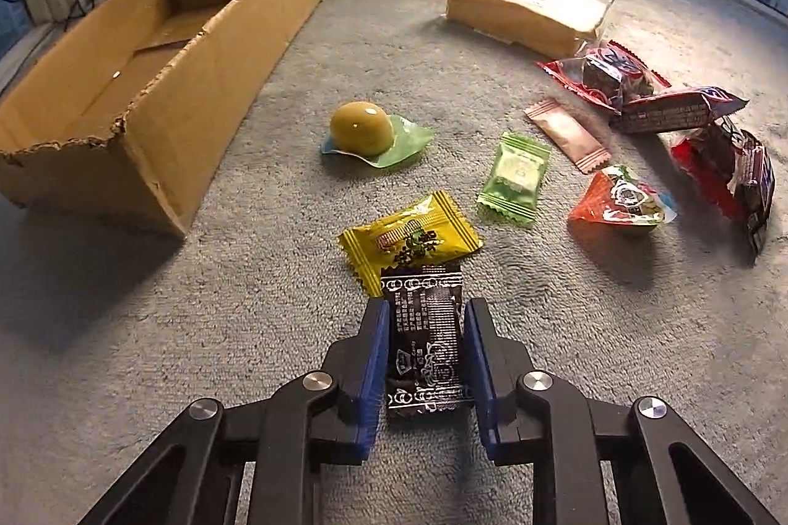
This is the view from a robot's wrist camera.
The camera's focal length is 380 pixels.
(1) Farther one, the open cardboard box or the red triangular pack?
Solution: The open cardboard box
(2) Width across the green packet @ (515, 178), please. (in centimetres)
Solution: ~2.3 cm
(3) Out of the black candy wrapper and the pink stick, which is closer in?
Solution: The black candy wrapper
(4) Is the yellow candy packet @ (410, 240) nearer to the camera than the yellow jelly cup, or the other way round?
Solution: The yellow candy packet
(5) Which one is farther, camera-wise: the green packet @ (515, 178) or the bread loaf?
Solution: The bread loaf
